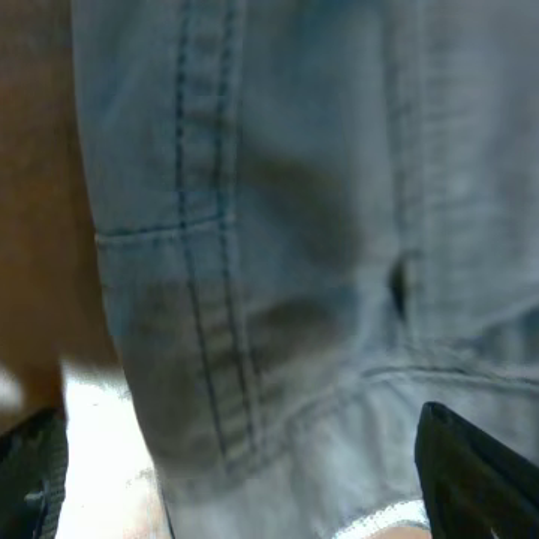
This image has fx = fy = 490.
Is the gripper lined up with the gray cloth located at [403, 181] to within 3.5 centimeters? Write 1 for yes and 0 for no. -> 0
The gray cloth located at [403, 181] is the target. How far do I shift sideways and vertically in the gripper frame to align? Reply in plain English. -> To center the gray cloth located at [403, 181] on the tool axis, the gripper moves 4 centimeters to the right and 4 centimeters up.
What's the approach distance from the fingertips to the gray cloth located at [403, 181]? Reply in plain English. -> Ignoring sideways offset, the gray cloth located at [403, 181] is ahead of the fingertips along the tool axis by 4 centimeters.
